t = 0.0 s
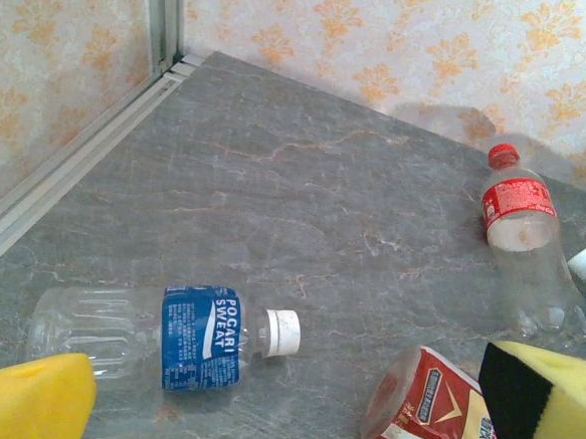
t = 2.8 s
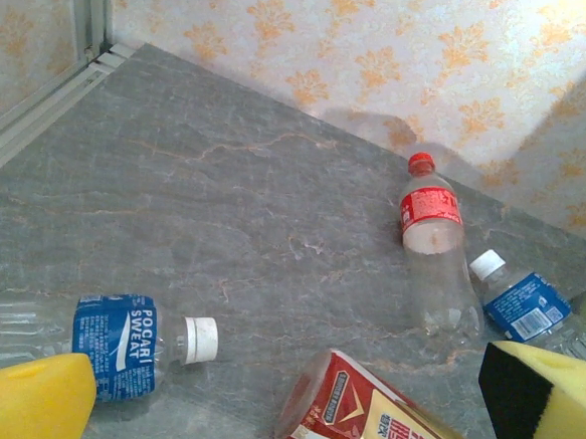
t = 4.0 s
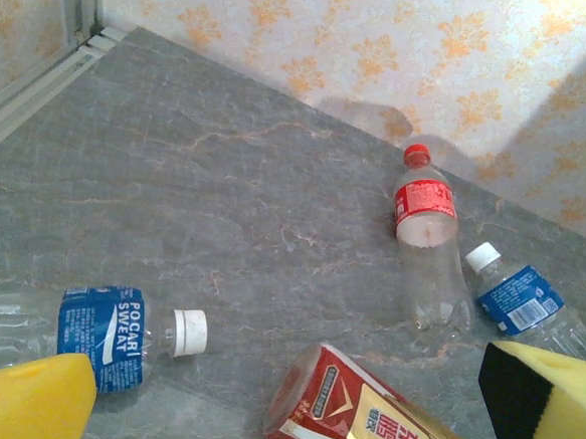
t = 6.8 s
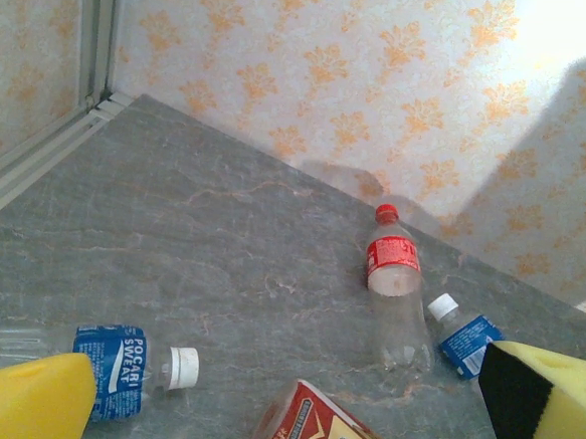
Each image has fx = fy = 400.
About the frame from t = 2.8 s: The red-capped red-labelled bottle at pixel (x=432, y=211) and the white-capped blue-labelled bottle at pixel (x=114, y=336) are 12.5 inches apart.
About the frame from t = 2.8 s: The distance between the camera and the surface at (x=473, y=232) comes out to 20.1 inches.
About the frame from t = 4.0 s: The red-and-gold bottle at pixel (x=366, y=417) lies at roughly 9.9 inches from the camera.
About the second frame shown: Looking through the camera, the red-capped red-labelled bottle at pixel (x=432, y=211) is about 16.3 inches away.
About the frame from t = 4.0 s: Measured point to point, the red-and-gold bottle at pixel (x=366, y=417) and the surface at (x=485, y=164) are 16.3 inches apart.
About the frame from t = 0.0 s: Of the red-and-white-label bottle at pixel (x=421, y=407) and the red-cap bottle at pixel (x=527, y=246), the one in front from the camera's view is the red-and-white-label bottle.
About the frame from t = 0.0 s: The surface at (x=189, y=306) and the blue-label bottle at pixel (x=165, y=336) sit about 0.9 inches from each other.
